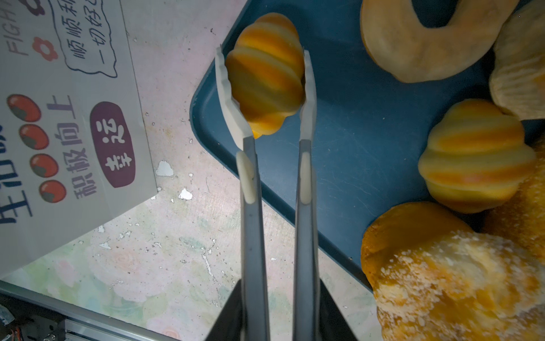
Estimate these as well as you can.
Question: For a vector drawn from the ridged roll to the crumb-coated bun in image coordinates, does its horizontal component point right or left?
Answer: right

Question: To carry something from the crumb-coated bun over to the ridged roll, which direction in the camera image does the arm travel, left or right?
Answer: left

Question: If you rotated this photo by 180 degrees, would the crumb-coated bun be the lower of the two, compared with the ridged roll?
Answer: no

